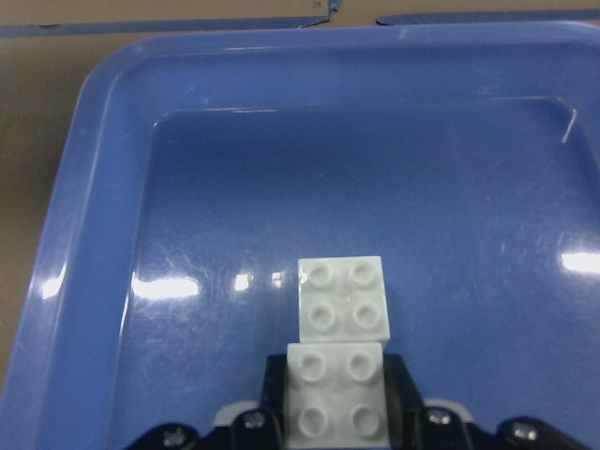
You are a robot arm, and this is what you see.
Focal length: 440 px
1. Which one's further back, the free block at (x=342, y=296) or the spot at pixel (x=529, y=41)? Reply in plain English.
Of the free block at (x=342, y=296) and the spot at pixel (x=529, y=41), the more distant from the viewpoint is the spot at pixel (x=529, y=41).
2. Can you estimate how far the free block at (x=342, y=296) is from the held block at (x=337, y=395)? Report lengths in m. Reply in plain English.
The actual distance between the held block at (x=337, y=395) and the free block at (x=342, y=296) is close to 0.03 meters.
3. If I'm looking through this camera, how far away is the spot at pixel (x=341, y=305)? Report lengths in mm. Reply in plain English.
In camera coordinates, the spot at pixel (x=341, y=305) has a depth of 159 millimeters.
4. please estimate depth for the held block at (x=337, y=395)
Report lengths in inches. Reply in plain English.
The held block at (x=337, y=395) lies at roughly 6 inches from the camera.
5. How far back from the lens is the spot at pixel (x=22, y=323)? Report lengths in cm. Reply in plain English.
From the lens, the spot at pixel (x=22, y=323) is about 15 centimeters away.
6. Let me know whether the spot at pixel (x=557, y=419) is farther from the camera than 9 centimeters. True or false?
true
